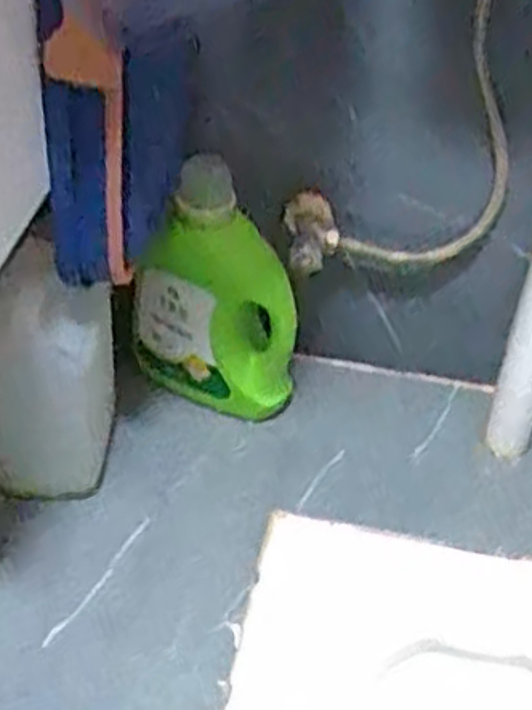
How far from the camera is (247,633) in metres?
0.884

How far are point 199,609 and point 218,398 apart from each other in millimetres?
251

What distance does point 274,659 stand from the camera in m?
0.884

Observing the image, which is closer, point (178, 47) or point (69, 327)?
point (178, 47)

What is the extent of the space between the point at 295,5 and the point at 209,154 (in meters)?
0.169

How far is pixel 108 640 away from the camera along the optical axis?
868 mm

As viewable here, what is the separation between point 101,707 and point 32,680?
0.065 m

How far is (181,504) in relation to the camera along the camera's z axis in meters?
0.981

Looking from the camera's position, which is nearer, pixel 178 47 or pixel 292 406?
pixel 178 47

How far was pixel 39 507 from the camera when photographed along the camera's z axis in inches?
38.27

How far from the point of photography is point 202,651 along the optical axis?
867 mm

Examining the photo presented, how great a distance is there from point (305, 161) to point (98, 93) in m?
0.304

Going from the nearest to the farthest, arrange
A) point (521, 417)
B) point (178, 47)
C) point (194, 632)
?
point (178, 47), point (194, 632), point (521, 417)

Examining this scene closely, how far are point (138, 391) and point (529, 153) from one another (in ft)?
1.497

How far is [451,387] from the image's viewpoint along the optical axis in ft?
3.666

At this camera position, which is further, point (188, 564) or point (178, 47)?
point (188, 564)

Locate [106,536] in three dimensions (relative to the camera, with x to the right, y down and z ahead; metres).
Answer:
(-0.151, 0.172, 0.938)

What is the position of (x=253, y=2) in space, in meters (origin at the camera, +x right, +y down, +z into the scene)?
(-0.009, -0.269, 0.791)

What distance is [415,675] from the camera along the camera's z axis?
0.926 metres

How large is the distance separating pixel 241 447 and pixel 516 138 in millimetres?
406

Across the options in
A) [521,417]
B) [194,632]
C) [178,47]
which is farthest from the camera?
[521,417]

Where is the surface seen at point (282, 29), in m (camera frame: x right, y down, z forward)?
(0.014, -0.262, 0.834)

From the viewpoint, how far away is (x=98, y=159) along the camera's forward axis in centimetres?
75.1
